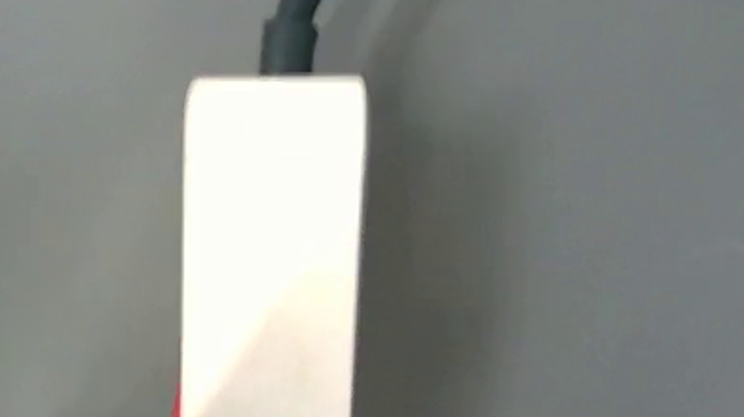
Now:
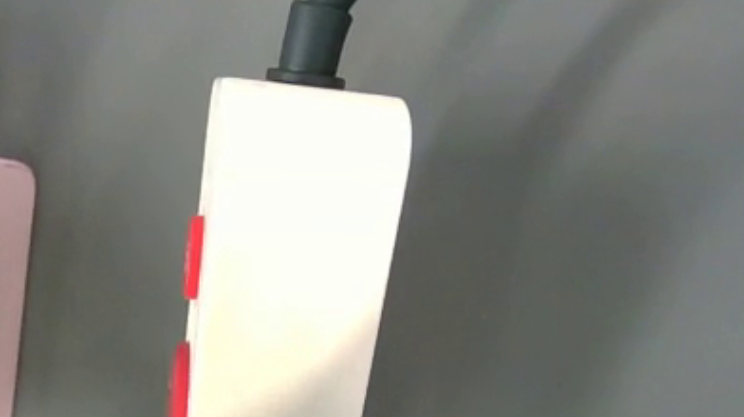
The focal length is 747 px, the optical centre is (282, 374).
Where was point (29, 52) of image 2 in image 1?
out of view
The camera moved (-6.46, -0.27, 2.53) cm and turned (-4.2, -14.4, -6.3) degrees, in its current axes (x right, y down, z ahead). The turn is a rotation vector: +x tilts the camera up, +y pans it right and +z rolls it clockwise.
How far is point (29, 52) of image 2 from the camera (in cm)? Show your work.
Same point in image 1: out of view, so can't triangulate
Depth ≈ 22.1 cm
